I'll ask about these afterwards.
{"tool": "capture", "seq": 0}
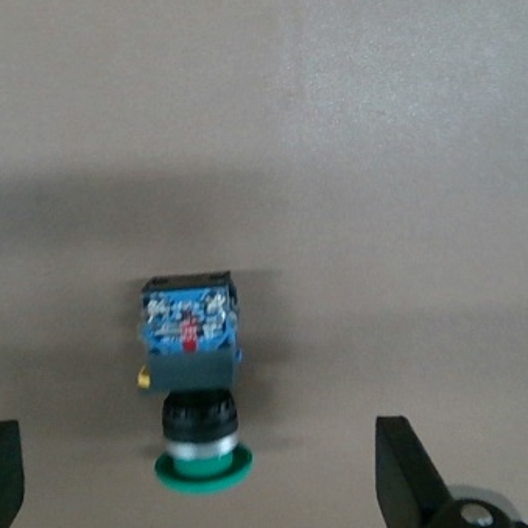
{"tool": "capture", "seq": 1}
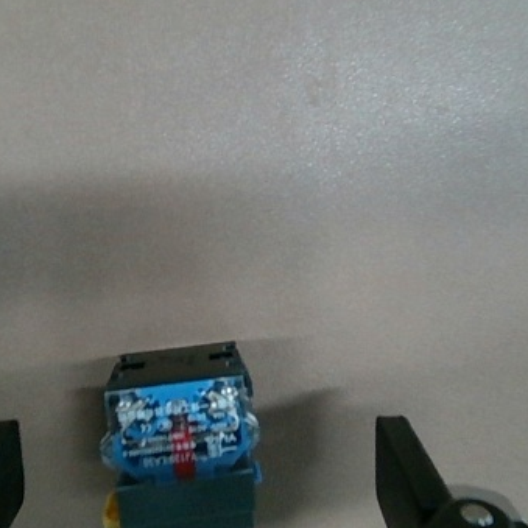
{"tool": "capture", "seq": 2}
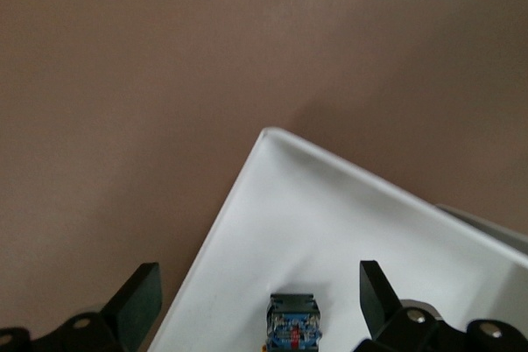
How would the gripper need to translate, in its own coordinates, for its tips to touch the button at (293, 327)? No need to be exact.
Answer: 0.02 m to the right; 0.10 m down; 0.10 m forward
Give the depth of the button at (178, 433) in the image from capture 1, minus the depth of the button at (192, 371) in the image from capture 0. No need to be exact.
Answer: -0.08 m
